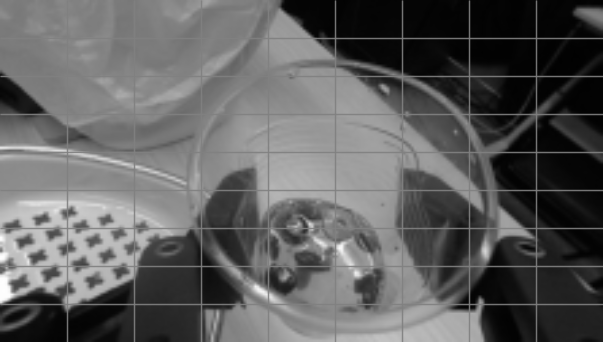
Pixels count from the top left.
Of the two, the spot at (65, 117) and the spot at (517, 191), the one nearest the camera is the spot at (65, 117).
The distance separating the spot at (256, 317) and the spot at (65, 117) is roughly 232 mm.
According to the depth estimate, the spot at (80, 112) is 253 mm from the camera.
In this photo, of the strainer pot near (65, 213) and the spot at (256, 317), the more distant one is the spot at (256, 317).
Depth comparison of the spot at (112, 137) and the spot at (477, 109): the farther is the spot at (477, 109).
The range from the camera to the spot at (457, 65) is 2069 mm.
